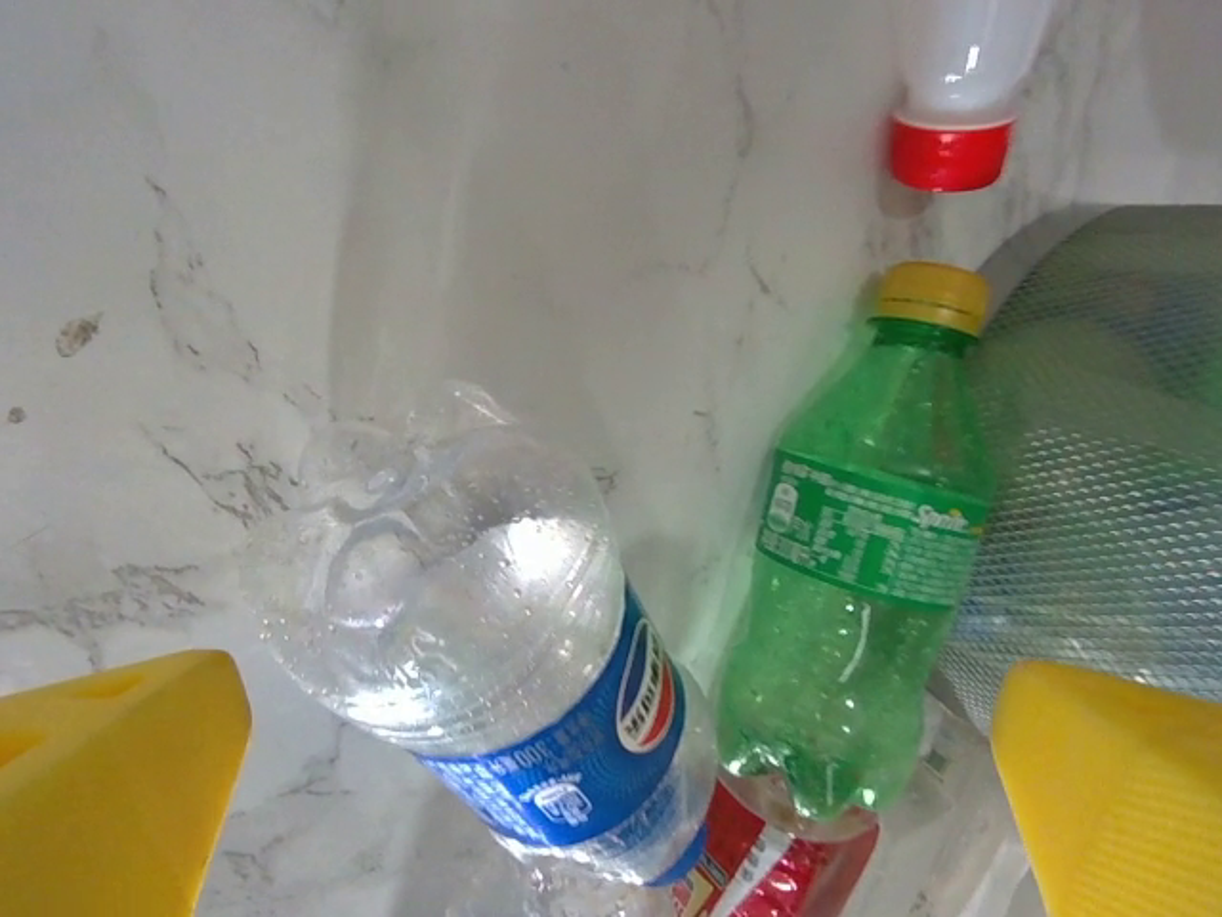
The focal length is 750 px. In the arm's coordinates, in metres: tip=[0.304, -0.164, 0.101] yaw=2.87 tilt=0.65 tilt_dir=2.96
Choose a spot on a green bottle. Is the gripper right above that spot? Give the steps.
Green bottle: pixel (860, 575)
Spot straight below the gripper: (381, 459)
Offset right in the picture ≈ 0.108 m
Offset up in the picture ≈ -0.050 m
Picture right, in the arm's axes = (cos(yaw), sin(yaw)) = (cos(2.87), sin(2.87)) = (-0.963, 0.268)
Picture up, in the arm's axes = (-sin(yaw), cos(yaw)) = (-0.268, -0.963)
Move = offset right × picture right + offset up × picture up = 0.108 × (-0.963, 0.268) + (-0.050) × (-0.268, -0.963) = (-0.091, 0.077) m
Goal = tip + move = (0.304, -0.164) + (-0.091, 0.077) = (0.213, -0.087) m
Length of the move = √((-0.091)² + 0.077²) = 0.119 m
Lined up (within 0.02 m)? 0.119 ≥ 0.02, so no
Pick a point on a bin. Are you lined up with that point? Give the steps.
Bin: pixel (1127, 480)
Spot straight below the gripper: (381, 459)
Offset right in the picture ≈ 0.186 m
Offset up in the picture ≈ -0.032 m
Picture right, in the arm's axes = (cos(yaw), sin(yaw)) = (cos(2.87), sin(2.87)) = (-0.963, 0.268)
Picture up, in the arm's axes = (-sin(yaw), cos(yaw)) = (-0.268, -0.963)
Move = offset right × picture right + offset up × picture up = 0.186 × (-0.963, 0.268) + (-0.032) × (-0.268, -0.963) = (-0.171, 0.081) m
Goal = tip + move = (0.304, -0.164) + (-0.171, 0.081) = (0.133, -0.083) m
Length of the move = √((-0.171)² + 0.081²) = 0.189 m
Lined up (within 0.02 m)? 0.189 ≥ 0.02, so no
